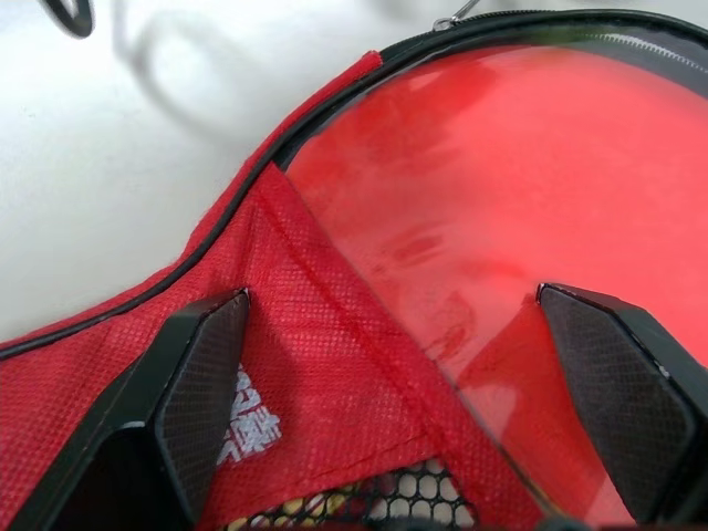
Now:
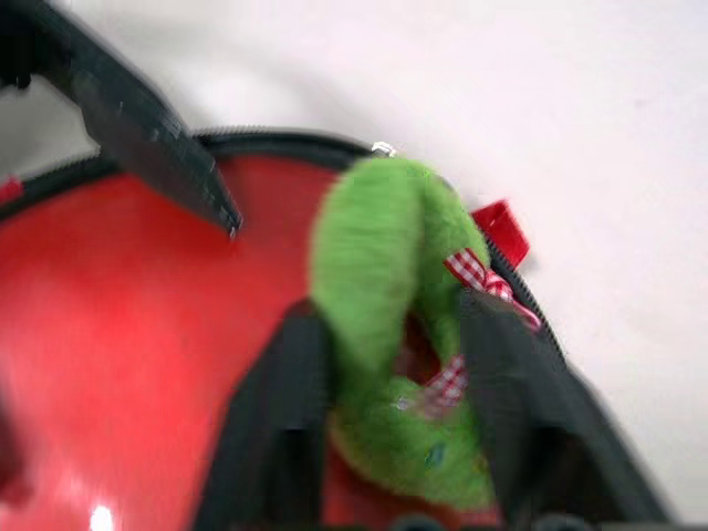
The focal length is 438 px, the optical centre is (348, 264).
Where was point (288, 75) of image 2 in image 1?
out of view
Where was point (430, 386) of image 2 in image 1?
out of view
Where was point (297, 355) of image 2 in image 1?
on the gripper
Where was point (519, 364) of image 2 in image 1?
on the gripper
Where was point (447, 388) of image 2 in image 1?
out of view
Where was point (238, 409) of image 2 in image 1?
on the gripper
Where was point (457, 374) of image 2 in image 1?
out of view
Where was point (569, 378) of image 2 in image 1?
on the gripper
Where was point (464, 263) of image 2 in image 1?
out of view
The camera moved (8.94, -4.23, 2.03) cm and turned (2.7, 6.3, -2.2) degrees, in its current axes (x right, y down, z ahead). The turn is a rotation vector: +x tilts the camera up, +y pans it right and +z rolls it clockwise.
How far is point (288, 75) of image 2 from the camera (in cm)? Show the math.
Same point in image 1: out of view, so can't triangulate
Depth by eye ≈ 15.7 cm
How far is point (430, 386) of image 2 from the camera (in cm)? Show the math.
Same point in image 1: out of view, so can't triangulate
Depth by eye ≈ 9.0 cm
